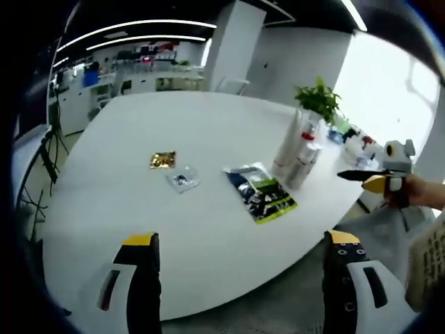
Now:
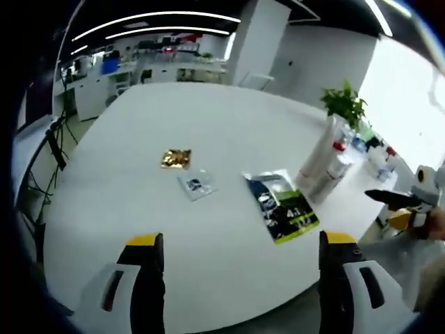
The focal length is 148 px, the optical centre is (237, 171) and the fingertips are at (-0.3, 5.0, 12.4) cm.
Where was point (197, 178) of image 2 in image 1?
[182, 174]
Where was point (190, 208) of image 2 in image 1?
[178, 200]
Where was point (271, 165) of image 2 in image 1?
[248, 160]
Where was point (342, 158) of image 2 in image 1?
[311, 145]
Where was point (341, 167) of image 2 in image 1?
[311, 153]
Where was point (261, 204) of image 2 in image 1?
[240, 192]
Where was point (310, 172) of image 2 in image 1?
[283, 161]
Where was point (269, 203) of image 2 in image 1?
[248, 191]
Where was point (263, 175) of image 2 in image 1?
[241, 168]
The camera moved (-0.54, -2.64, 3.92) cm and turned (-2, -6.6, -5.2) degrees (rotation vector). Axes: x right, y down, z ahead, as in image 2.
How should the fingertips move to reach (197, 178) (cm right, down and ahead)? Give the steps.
Same point in image 1: (182, 174)
Lens distortion: too large to triangulate
Depth by eye ≈ 28.3 cm
Right of the camera ≈ -7.8 cm
Down from the camera ≈ 1.5 cm
From the fingertips = (right, down, depth) − fingertips = (-7.8, 1.5, 28.3) − (-0.3, 5.0, 12.4) = (-7.5, -3.5, 15.9) cm
Between the fingers? no
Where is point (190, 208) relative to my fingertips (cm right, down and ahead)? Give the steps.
Same point in image 1: (178, 200)
Lens distortion: small
Without the rotation = (178, 200) rotated by (2, 6.6, 5.2) degrees = (195, 189)
Disparity in y = 189 − 208 = -19 px
Pixels from centre = 189 − 171 = 18 px
Depth = (focal length × move down − pixels from centre × move ahead) / disparity = (148 × (-2.64) − 18 × 3.92) / (-19) = (-390.72 − 70.56) / (-19) = -461.28 / (-19) = 24.3 cm
Right of the camera ≈ -8.2 cm
Down from the camera ≈ 6.5 cm
From the fingertips = (right, down, depth) − fingertips = (-8.2, 6.5, 24.3) − (-0.3, 5.0, 12.4) = (-7.9, 1.5, 11.9) cm
Between the fingers? no
